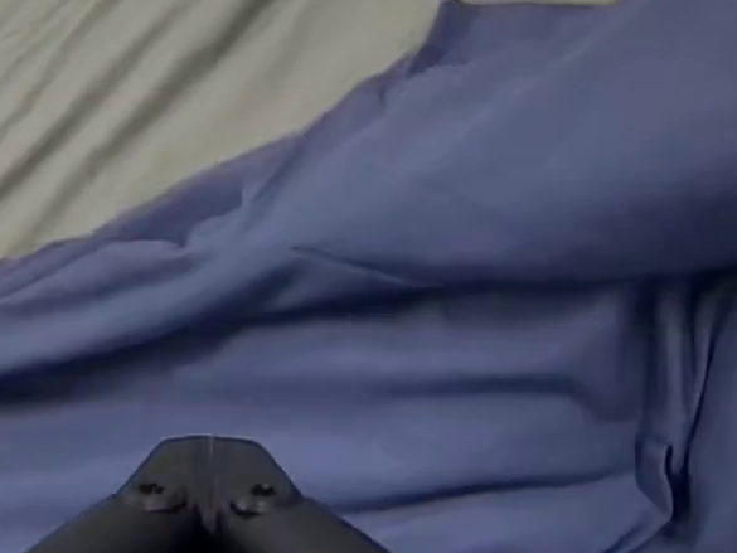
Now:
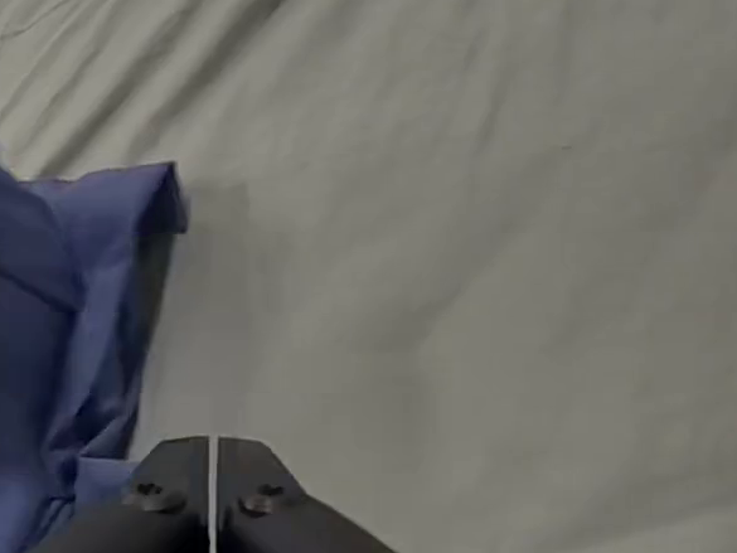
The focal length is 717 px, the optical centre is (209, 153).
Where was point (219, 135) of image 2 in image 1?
[150, 179]
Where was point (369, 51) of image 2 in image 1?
[299, 110]
